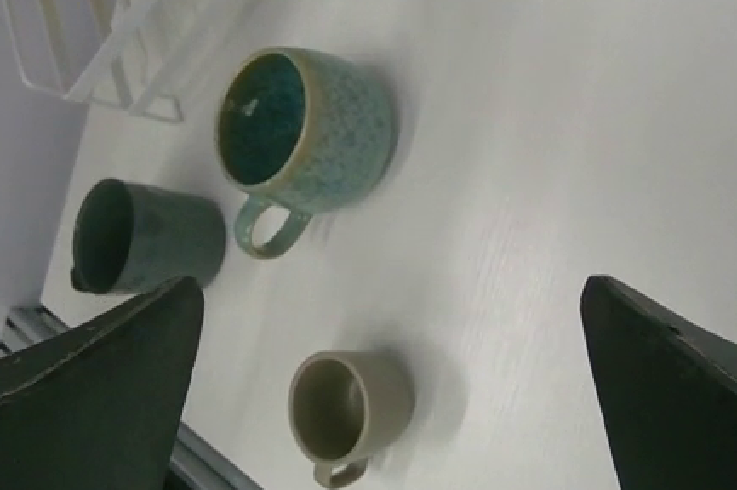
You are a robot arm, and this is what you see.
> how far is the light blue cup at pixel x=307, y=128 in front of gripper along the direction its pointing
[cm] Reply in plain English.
Something like 20 cm.
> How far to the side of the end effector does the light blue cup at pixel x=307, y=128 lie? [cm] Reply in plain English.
I'd say 5 cm to the left.
